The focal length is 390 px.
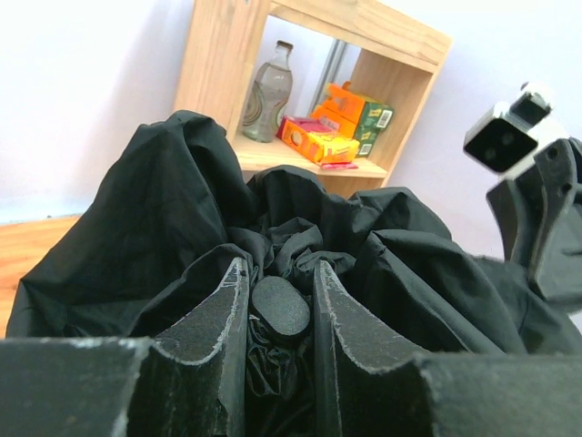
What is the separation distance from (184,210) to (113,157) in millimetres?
626

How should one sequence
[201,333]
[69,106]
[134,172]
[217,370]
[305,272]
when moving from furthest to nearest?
[69,106], [134,172], [305,272], [201,333], [217,370]

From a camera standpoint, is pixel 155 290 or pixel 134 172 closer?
pixel 134 172

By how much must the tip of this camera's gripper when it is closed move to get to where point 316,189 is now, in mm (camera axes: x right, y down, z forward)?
(13, -31, 19)

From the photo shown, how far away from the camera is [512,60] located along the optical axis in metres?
0.73

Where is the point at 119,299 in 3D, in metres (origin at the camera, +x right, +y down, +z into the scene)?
(-0.086, 0.041, 0.196)

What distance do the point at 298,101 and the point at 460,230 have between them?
0.48 m

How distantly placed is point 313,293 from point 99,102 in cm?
65.2

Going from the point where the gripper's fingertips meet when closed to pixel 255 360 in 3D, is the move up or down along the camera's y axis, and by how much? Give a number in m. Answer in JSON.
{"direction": "down", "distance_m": 0.022}

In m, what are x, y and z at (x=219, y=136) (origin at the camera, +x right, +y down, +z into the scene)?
(-0.031, -0.036, 0.170)

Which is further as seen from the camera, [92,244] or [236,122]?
[236,122]

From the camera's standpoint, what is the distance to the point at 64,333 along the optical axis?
0.20 meters

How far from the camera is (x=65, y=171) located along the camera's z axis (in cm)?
66.9

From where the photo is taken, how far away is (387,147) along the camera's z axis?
80.6 centimetres

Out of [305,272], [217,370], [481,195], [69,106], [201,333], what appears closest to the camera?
[217,370]

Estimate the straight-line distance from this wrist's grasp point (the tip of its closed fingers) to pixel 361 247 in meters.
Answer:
0.03

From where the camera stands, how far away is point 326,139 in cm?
70.7

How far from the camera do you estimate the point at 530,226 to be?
24.9 cm

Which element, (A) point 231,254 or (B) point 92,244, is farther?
(B) point 92,244

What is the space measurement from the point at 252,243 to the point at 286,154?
553 millimetres

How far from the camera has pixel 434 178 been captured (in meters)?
0.86

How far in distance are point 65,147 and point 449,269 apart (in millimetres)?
680

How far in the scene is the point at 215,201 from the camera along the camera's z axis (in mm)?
167

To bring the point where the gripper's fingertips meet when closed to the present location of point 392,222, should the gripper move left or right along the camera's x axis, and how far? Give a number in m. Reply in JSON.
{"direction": "right", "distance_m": 0.045}

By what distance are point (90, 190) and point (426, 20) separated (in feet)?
2.48

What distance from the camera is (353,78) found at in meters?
0.85

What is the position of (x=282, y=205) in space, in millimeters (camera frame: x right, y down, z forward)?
(-4, -6, 173)
